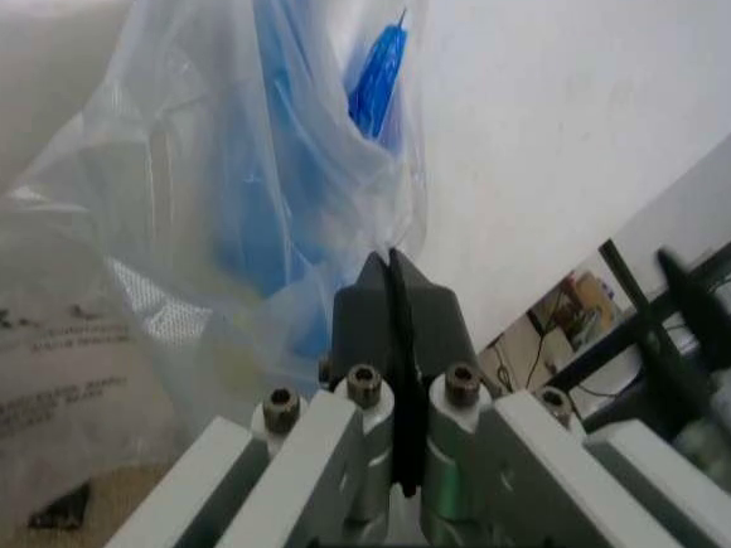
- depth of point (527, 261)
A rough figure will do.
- About 55 cm
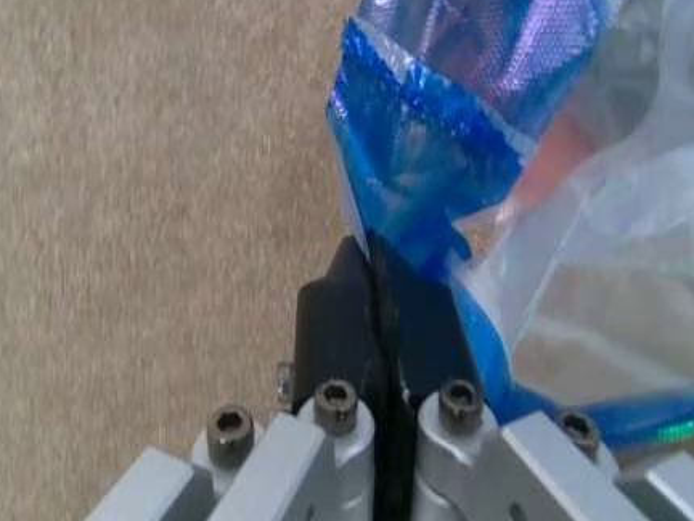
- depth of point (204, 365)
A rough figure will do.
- About 37 cm
